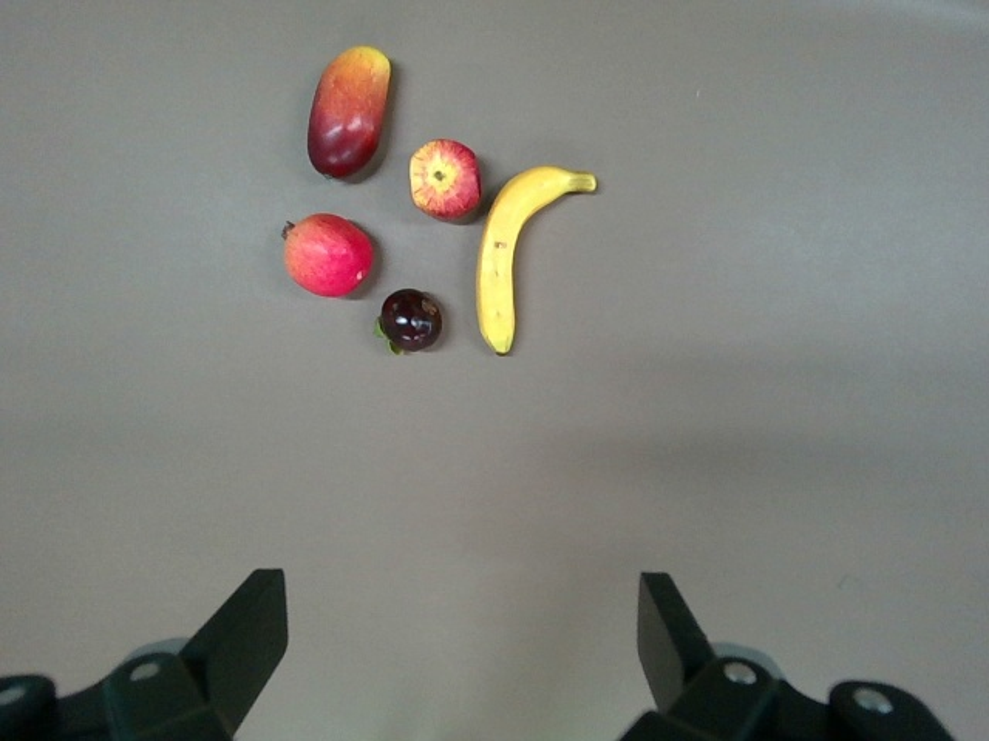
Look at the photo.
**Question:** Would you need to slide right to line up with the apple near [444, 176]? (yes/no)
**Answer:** No

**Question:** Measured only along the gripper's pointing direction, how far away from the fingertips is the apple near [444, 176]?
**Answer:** About 38.7 centimeters

